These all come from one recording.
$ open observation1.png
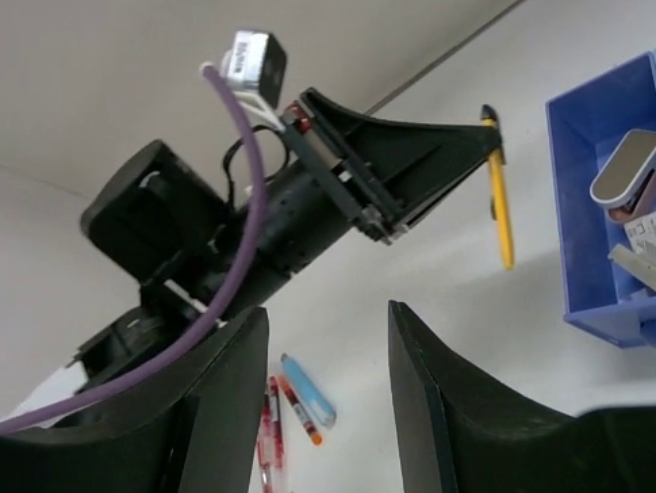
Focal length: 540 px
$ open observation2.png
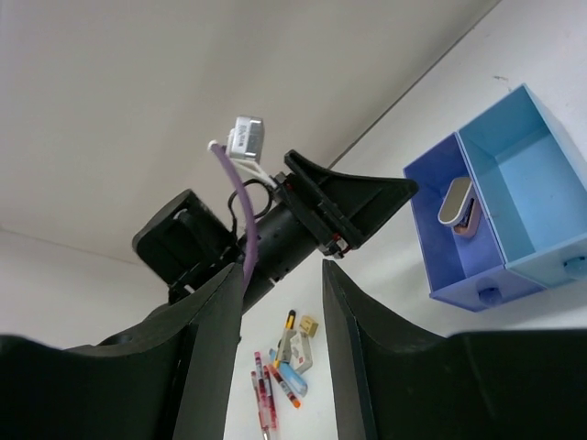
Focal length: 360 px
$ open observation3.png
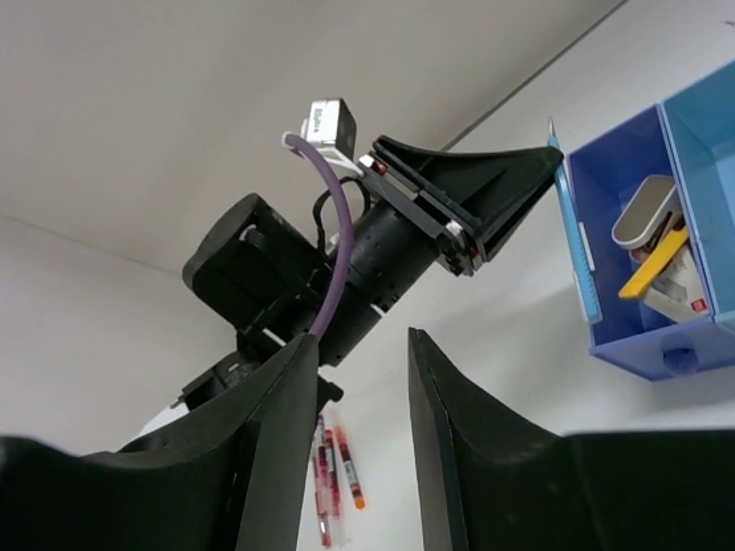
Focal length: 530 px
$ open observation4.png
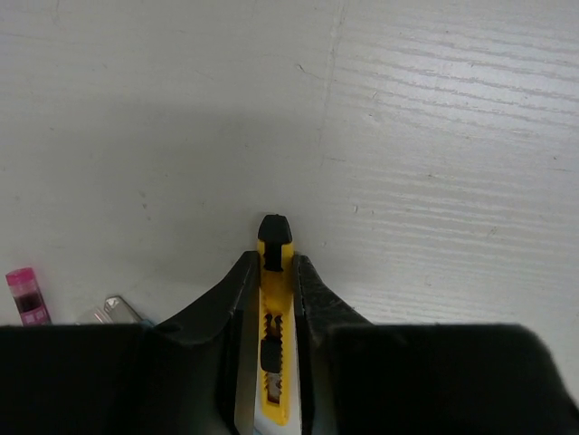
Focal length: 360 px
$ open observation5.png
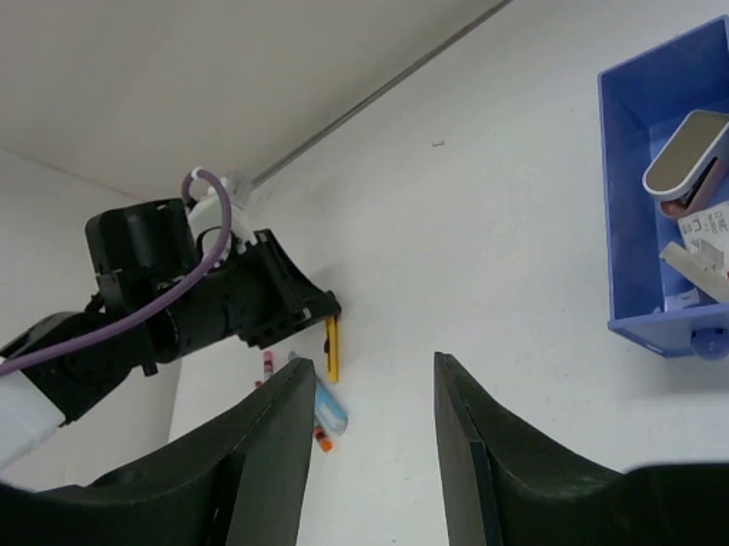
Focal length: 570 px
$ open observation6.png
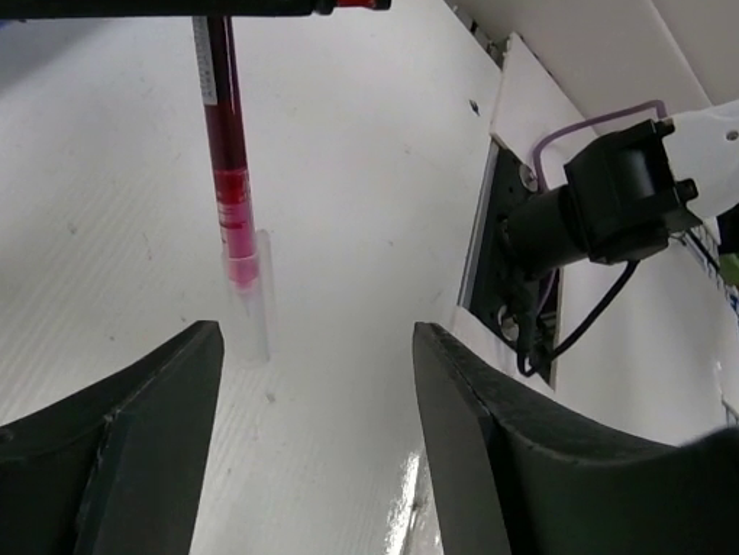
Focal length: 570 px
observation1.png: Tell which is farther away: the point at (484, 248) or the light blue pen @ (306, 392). light blue pen @ (306, 392)
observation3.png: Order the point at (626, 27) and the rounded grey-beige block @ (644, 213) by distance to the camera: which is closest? rounded grey-beige block @ (644, 213)
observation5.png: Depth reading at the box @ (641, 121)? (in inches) 14.5
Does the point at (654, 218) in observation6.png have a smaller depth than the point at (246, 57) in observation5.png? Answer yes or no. yes
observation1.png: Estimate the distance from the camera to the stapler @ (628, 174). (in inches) 13.5
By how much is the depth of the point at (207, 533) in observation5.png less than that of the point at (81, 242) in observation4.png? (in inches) 3.6
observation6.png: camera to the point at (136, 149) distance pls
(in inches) 10.8
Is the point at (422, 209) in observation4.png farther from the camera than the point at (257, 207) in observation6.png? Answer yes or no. no
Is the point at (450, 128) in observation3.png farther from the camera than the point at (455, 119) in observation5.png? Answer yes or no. yes
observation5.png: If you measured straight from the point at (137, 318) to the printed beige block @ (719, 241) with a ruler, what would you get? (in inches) 14.3
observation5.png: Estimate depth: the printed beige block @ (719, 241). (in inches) 11.9
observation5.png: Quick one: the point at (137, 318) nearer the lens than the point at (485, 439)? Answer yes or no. no
